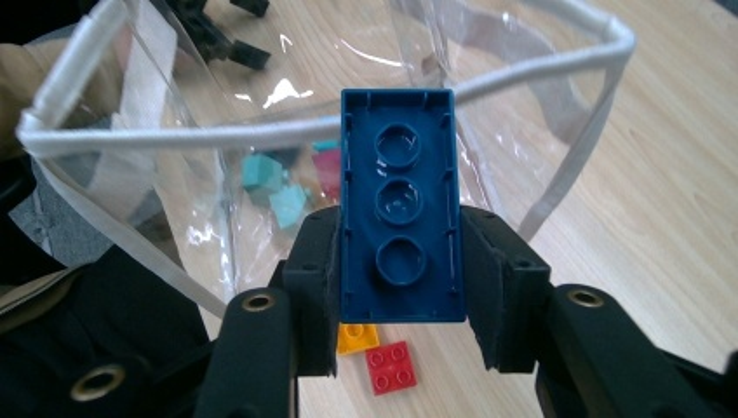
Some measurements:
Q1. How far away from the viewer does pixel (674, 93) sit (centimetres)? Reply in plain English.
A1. Roughly 35.9cm from the viewpoint.

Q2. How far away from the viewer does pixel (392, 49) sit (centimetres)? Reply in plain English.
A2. Roughly 41.1cm from the viewpoint.

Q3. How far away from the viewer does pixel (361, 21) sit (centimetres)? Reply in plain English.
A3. Roughly 43.2cm from the viewpoint.

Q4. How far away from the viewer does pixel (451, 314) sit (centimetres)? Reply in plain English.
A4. Roughly 9.6cm from the viewpoint.

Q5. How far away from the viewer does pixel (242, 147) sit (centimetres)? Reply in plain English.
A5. Roughly 13.3cm from the viewpoint.

